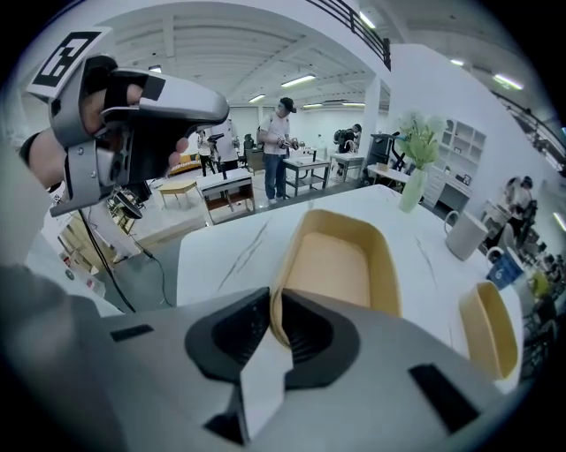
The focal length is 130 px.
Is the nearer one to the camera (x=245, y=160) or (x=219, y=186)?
(x=219, y=186)

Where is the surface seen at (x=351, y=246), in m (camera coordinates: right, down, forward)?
(0.094, 0.027, 0.153)

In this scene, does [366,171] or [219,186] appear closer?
[219,186]

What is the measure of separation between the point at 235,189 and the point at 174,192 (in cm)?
139.6

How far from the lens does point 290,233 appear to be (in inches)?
9.65

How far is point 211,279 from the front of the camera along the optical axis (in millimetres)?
170

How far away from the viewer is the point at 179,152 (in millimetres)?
109

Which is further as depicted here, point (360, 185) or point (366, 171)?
point (360, 185)

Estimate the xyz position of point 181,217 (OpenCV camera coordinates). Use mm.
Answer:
(-1741, -139, 2147)

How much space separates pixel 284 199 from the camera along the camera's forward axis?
7.681 ft

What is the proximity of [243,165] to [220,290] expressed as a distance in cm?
492.1

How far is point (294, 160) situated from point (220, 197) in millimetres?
1233

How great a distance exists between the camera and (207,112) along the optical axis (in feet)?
0.284

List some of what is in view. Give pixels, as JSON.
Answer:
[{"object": "larger container", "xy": [337, 264]}, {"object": "smaller container", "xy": [490, 329]}]

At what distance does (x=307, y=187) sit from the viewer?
2.515 metres

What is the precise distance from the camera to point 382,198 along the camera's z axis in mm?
358

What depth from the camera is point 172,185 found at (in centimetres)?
226.2

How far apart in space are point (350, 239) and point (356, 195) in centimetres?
28.2
